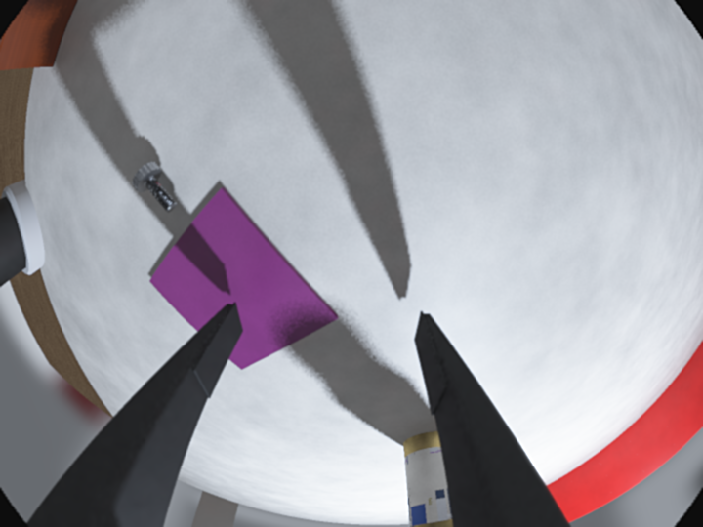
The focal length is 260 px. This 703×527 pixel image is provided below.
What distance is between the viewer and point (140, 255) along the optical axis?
0.11m

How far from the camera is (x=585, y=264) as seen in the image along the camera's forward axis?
4.03 inches

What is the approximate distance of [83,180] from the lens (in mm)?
89

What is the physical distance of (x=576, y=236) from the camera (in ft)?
0.31

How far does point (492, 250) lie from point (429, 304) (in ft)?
0.12

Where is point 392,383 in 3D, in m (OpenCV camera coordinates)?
(0.024, 0.071, 0.142)

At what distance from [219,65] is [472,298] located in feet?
0.49

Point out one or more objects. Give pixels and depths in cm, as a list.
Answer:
- bottle (426,482): 13.5 cm
- bolt (149,181): 8.3 cm
- tile (243,276): 10.9 cm

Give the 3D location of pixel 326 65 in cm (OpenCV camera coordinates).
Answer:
(-0.9, -7.0, 7.3)

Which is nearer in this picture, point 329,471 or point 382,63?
point 382,63

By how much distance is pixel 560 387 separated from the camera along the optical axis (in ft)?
0.51

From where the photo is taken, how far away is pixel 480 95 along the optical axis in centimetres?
7.4

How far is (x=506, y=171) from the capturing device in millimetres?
86

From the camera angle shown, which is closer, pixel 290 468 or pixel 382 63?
pixel 382 63

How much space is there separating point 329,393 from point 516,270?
0.13 meters

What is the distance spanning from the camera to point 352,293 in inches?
4.48

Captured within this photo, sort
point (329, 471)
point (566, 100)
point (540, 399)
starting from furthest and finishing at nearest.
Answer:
point (329, 471) → point (540, 399) → point (566, 100)

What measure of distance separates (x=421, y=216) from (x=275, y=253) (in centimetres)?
6.0
